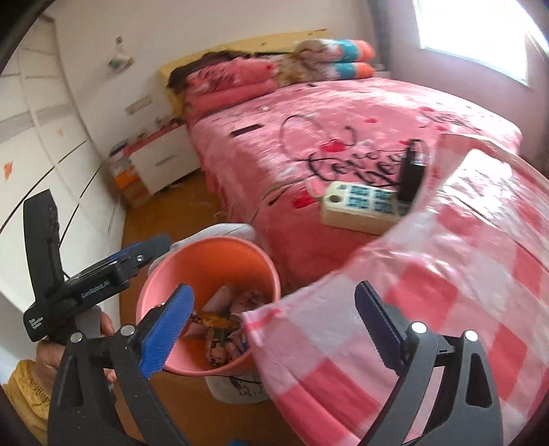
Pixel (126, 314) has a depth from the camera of 84.6 centimetres.
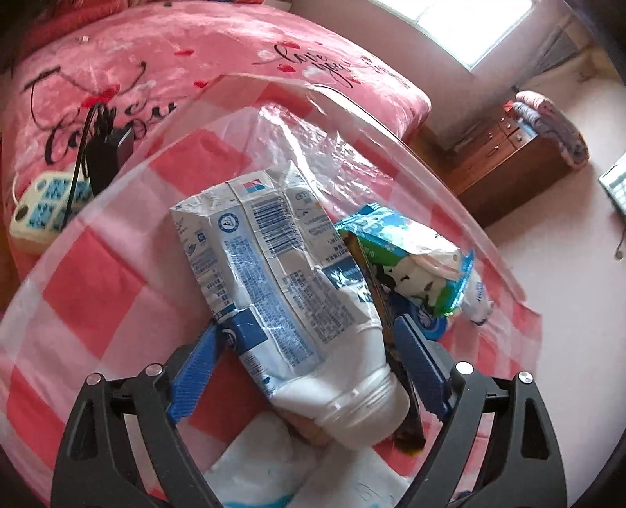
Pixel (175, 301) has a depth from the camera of 11.1 centimetres.
